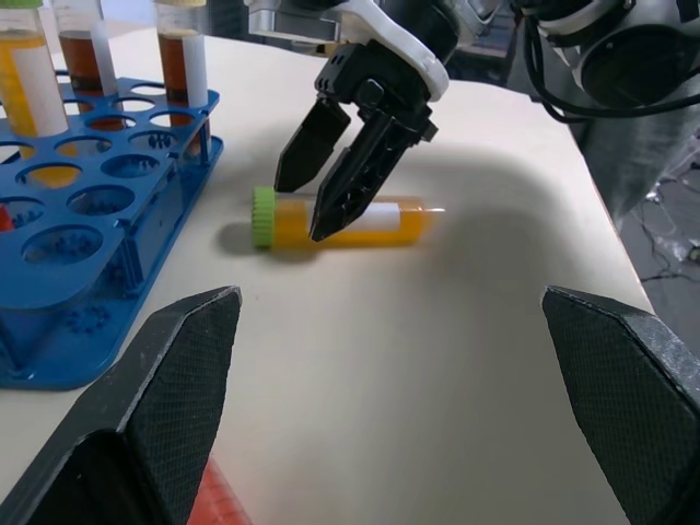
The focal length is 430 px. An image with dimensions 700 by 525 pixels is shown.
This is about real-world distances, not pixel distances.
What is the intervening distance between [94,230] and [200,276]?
65 millimetres

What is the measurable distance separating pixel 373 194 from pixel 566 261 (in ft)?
0.43

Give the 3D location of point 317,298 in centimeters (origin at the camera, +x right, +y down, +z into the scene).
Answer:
(-1.5, 1.8, 22.8)

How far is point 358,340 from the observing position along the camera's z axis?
20.8 cm

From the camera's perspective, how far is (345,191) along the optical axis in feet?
0.78

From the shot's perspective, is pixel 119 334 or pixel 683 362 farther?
pixel 119 334

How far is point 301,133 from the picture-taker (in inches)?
11.44

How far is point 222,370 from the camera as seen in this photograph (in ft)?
0.29

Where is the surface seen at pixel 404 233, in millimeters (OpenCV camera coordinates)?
(35, -19, 273)

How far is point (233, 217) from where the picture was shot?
27.8cm

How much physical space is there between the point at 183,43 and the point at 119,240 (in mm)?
149

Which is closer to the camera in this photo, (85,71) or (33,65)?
(33,65)

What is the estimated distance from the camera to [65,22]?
0.851ft

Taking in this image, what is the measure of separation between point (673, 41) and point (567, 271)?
14.5 centimetres

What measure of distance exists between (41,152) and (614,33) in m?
0.33

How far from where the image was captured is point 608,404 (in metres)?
0.07

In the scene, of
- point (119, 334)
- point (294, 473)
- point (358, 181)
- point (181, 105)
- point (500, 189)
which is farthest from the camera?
point (500, 189)

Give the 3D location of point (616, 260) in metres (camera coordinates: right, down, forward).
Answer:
(0.175, -0.002, 0.282)

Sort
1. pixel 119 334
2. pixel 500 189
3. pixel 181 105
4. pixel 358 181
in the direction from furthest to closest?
pixel 500 189, pixel 181 105, pixel 358 181, pixel 119 334

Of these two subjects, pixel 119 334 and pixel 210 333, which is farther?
pixel 119 334

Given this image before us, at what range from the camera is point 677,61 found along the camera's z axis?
255 mm

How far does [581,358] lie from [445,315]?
0.14 meters

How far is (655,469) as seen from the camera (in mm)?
65
